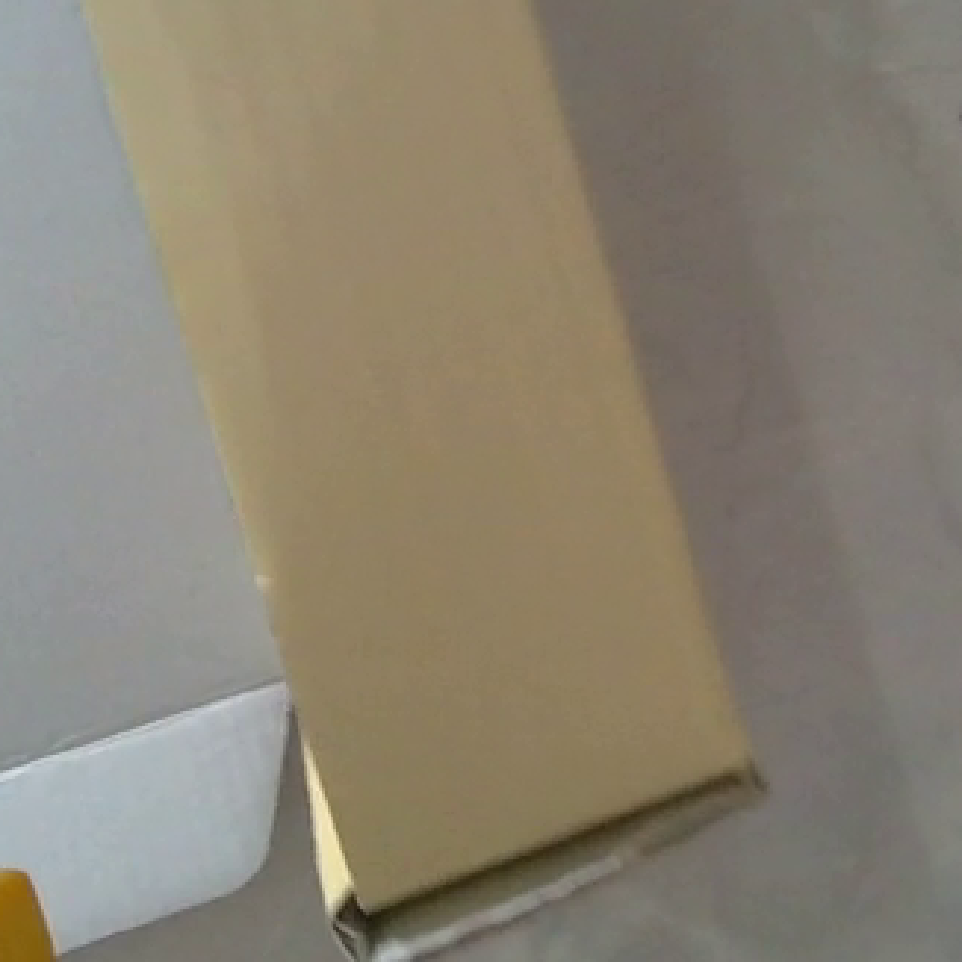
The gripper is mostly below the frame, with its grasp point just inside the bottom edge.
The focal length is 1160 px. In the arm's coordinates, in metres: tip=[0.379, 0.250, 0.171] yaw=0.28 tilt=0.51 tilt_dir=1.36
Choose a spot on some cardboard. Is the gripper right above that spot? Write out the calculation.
Cardboard: at (603, 730)
Where the gripper would land: (559, 882)
Offset right in the image ≈ 0.004 m
Offset up in the image ≈ 0.014 m
Image right, in the arm's axes = (cos(yaw), sin(yaw)) = (cos(0.28), sin(0.28)) = (0.961, 0.276)
Image up, in the arm's axes = (-sin(yaw), cos(yaw)) = (-0.276, 0.961)
Move = offset right · image right + offset up · image up = 0.004 · (0.961, 0.276) + 0.014 · (-0.276, 0.961) = (0.000, 0.015) m
Goal = tip + move = (0.379, 0.250) + (0.000, 0.015) = (0.379, 0.265) m
Distance to move = √(0.000² + 0.015²) = 0.015 m
Lined up (within 0.02 m)? 0.015 < 0.02, so yes
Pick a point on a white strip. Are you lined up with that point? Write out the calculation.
White strip: at (131, 827)
Where the gripper would land: (559, 882)
Offset right in the image ≈ -0.056 m
Offset up in the image ≈ -0.031 m (measured parallel to the ground, though from here the point appears above the landing spot)
Image right, in the arm's axes = (cos(yaw), sin(yaw)) = (cos(0.28), sin(0.28)) = (0.961, 0.276)
Image up, in the arm's axes = (-sin(yaw), cos(yaw)) = (-0.276, 0.961)
Move = offset right · image right + offset up · image up = -0.056 · (0.961, 0.276) + (-0.031) · (-0.276, 0.961) = (-0.045, -0.045) m
Goal = tip + move = (0.379, 0.250) + (-0.045, -0.045) = (0.334, 0.205) m
Distance to move = √((-0.045)² + (-0.045)²) = 0.064 m
Lined up (within 0.02 m)? 0.064 ≥ 0.02, so no
